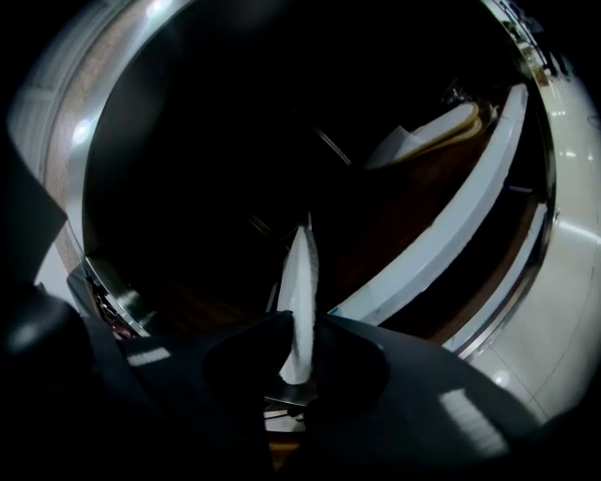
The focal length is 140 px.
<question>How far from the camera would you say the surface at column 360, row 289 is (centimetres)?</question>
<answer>11.4</answer>
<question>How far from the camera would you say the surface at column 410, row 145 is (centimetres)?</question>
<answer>17.8</answer>
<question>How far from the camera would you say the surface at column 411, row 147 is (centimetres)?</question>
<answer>17.7</answer>
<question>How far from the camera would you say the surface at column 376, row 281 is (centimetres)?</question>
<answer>10.8</answer>
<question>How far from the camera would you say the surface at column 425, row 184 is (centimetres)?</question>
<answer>13.4</answer>
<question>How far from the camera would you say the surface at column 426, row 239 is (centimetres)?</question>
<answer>9.3</answer>
